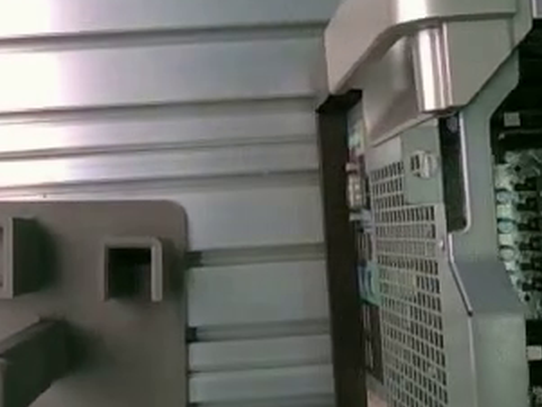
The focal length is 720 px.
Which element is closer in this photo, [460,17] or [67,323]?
[460,17]

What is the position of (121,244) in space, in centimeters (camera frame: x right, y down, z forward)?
(-7.0, 1.9, 33.1)

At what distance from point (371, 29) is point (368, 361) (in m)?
0.18

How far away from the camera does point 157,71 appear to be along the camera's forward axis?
0.38 m

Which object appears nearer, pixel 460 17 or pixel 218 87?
pixel 460 17

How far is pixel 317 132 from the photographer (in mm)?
369

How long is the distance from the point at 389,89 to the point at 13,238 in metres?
0.18

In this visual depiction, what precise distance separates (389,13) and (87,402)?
250 millimetres

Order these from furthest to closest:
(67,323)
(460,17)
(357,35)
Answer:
(67,323), (357,35), (460,17)

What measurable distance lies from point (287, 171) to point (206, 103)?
0.185ft

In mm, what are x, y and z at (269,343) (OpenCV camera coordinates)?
(-1, 74, 379)

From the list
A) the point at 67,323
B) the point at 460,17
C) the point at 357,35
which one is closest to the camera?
the point at 460,17

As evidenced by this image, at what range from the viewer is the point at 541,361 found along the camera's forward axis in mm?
367

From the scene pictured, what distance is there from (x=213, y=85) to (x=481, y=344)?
0.715ft

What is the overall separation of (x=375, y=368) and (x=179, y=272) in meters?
0.11

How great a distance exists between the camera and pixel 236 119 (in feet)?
1.25

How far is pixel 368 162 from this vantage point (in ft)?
1.08

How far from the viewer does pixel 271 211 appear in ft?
1.25

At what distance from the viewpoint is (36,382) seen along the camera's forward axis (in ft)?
0.97

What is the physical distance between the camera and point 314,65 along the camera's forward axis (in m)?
0.39

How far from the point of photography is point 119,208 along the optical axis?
0.37 metres

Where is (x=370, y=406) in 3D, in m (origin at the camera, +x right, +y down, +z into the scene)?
(0.049, 0.101, 0.357)
